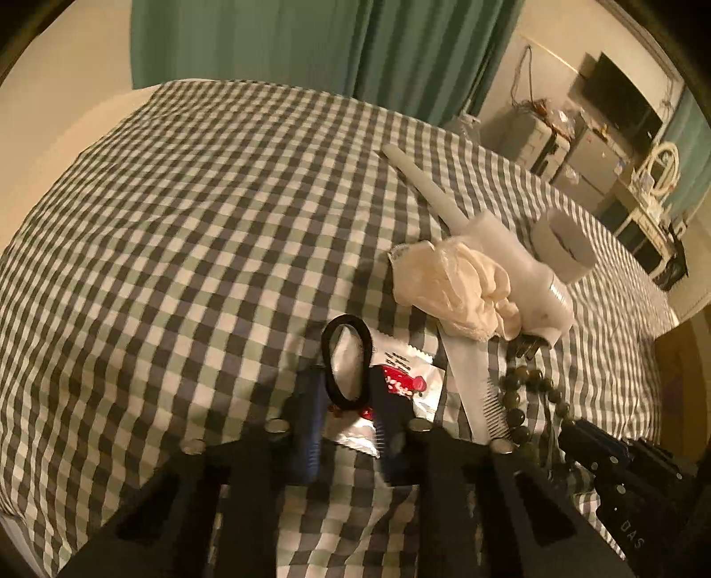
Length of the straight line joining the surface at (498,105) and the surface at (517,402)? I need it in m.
Close to 1.880 m.
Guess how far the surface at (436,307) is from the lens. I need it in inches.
Close to 5.0 in.
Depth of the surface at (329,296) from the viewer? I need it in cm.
It's about 15.0 cm away.
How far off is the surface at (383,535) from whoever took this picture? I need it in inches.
It's roughly 3.7 in from the lens.
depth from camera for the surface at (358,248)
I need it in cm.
Estimated at 16.9 cm.
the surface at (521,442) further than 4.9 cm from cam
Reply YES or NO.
YES
